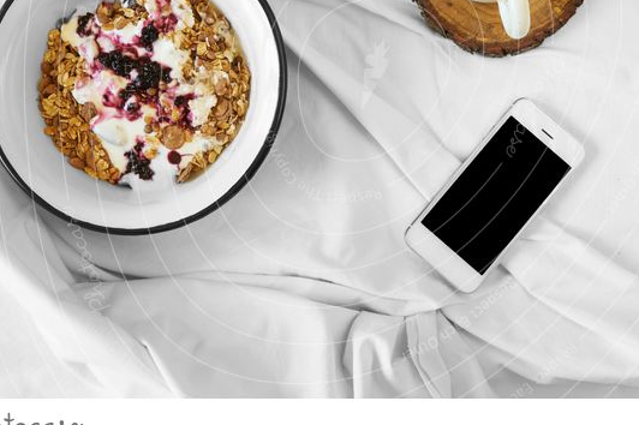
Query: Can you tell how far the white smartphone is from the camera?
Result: 78.6 cm
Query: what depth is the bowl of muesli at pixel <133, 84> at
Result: 73.2 cm
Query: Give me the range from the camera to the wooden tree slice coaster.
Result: 76.0 cm
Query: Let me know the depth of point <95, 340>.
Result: 72.5 cm
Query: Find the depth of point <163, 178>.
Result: 73.3 cm
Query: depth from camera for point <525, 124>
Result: 78.7 cm
